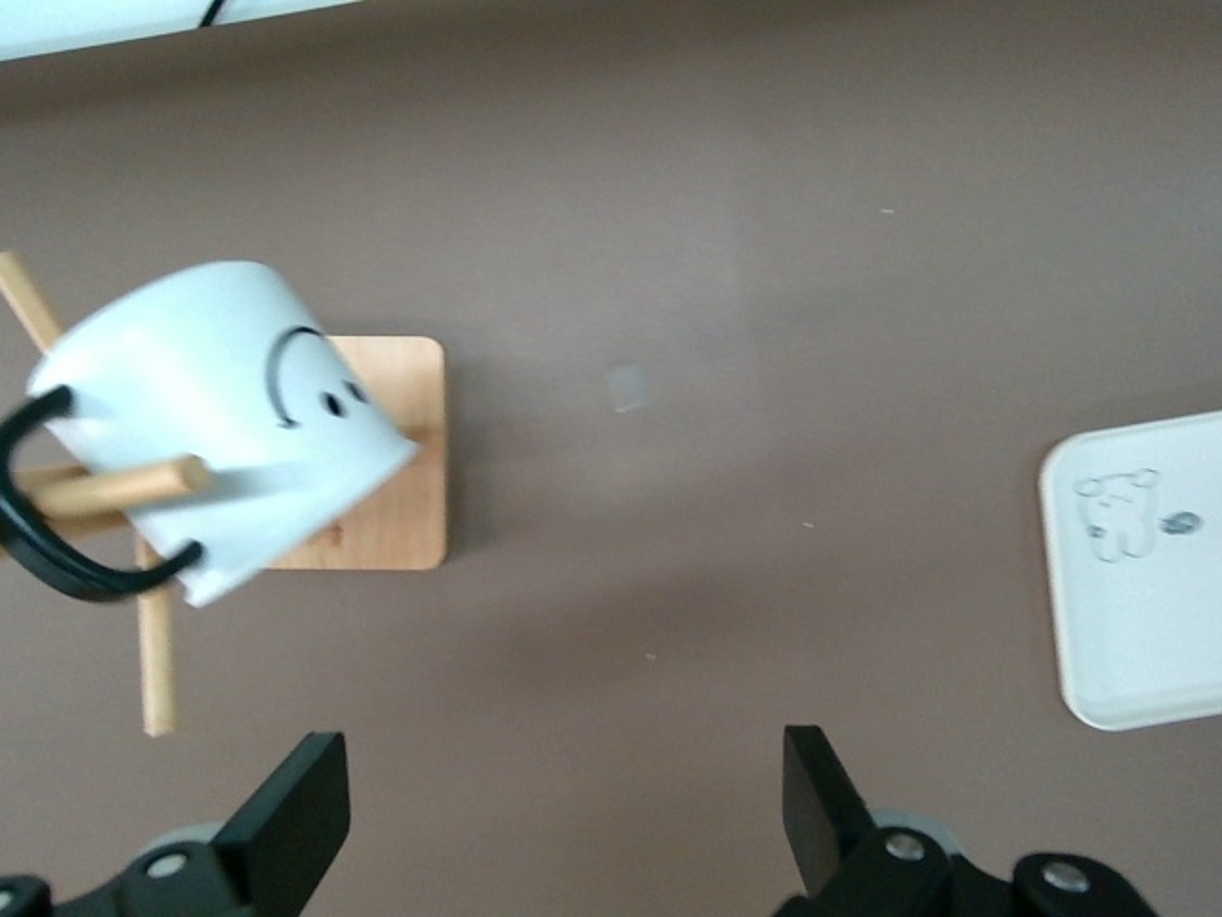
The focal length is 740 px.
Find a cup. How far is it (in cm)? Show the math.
Location: (210, 363)
Opposite edges: (21, 560), (322, 335)
Apparent size = sqrt((322 - 21)**2 + (560 - 335)**2) = 376 px
Real size ~ 11.2 cm
Depth = focal length * real size / apparent size = 740 * 11.2 / 376 = 22.0 cm
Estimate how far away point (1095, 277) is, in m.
0.52
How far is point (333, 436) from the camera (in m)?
0.25
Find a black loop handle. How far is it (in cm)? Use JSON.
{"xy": [27, 535], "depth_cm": 19.3}
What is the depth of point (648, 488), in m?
0.52
